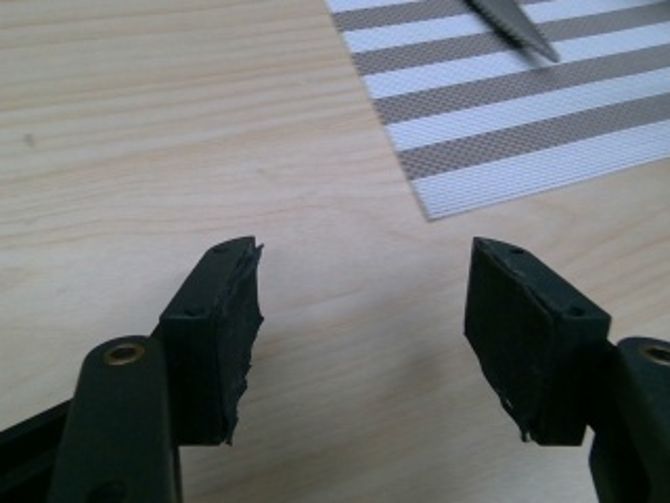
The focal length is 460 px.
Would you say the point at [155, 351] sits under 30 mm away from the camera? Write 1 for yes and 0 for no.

0

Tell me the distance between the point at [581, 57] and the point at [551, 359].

Around 148 mm, point to point.

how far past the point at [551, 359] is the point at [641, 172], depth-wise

Close to 79 mm.

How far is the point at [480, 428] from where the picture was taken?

109 mm.

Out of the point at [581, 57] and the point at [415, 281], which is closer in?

The point at [415, 281] sits closer.

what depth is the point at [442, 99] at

Estimated at 156 mm.

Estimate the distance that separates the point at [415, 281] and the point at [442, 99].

Roughly 70 mm in a straight line.

